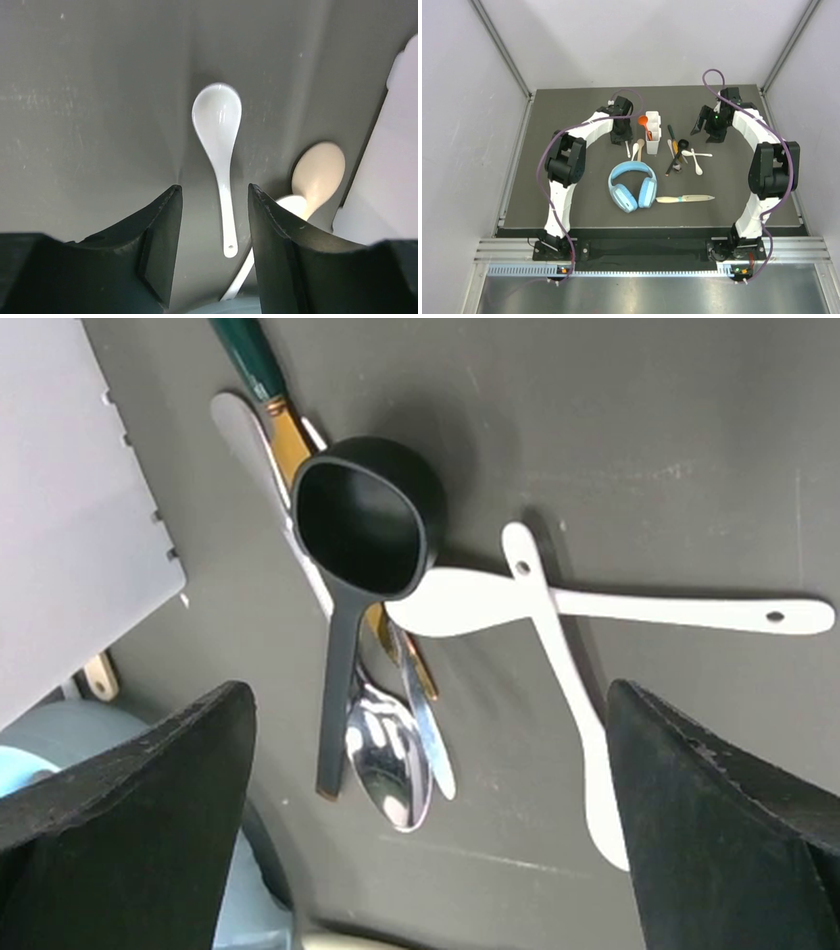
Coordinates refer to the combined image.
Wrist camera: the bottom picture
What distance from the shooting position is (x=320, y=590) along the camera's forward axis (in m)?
0.272

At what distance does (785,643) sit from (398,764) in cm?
14.1

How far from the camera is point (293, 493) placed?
0.217 meters

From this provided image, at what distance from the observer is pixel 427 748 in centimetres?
27.7

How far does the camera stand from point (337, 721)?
285 millimetres

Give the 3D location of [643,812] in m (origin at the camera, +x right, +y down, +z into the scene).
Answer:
(0.036, 0.029, 0.123)

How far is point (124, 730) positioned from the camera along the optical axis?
14.09 inches

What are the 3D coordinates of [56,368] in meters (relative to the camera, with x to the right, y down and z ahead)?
(-0.121, -0.088, 0.249)

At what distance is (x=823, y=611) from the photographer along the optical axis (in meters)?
0.190

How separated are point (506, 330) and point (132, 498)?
0.519 ft

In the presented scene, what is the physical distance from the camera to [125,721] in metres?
0.362

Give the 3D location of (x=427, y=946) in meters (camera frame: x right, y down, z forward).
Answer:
(0.004, 0.148, 0.366)

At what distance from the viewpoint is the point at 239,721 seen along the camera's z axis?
0.138 m

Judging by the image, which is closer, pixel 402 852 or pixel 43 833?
pixel 43 833

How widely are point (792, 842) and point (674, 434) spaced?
0.446 ft

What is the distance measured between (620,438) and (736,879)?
0.135 m

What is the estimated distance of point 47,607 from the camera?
0.816 feet

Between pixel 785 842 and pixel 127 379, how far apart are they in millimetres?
257

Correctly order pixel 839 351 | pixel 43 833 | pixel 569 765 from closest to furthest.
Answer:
pixel 43 833, pixel 839 351, pixel 569 765

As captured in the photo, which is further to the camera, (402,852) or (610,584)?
(402,852)

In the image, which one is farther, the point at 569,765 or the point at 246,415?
the point at 569,765

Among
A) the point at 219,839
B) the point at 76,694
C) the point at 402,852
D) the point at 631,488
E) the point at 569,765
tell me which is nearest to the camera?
the point at 219,839

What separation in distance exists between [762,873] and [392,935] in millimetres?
322
